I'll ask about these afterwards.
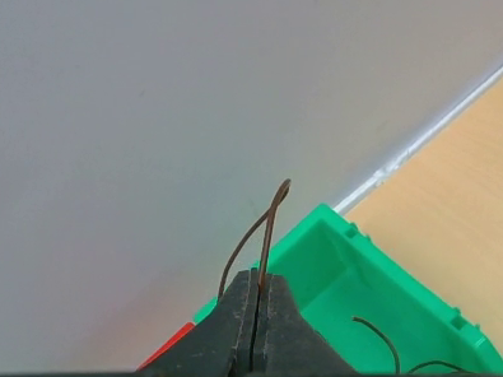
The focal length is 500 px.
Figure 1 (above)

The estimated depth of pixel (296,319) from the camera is 101 millimeters.
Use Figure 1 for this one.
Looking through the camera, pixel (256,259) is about 410 millimeters away.
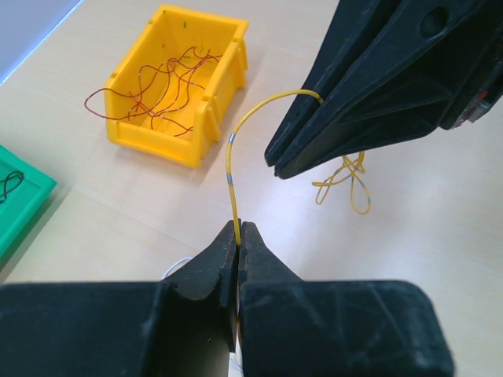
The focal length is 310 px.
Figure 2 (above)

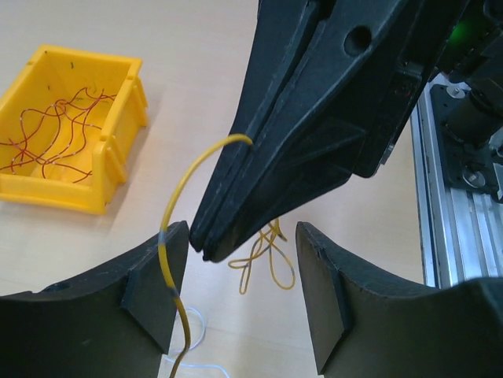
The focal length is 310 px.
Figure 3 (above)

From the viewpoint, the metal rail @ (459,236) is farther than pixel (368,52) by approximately 281 millimeters.
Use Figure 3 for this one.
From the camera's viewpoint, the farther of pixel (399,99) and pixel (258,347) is pixel (258,347).
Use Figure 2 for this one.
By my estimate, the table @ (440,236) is 323 millimeters from the camera.
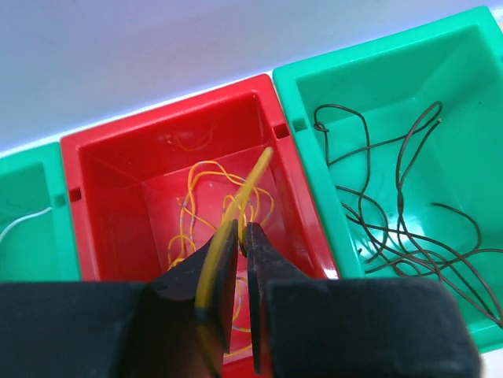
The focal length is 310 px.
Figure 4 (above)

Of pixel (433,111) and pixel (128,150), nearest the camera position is pixel (128,150).
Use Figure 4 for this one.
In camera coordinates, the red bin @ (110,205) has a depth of 177 millimeters.
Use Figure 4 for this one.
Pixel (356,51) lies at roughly 160 millimeters from the camera.
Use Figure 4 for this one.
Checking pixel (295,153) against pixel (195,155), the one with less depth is pixel (295,153).
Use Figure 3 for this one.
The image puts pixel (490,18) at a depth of 173 millimeters.
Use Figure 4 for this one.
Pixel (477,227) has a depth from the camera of 201 millimeters.
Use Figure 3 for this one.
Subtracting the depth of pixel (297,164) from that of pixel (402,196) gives 277 millimeters.
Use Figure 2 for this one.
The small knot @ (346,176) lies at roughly 356 millimeters from the camera.
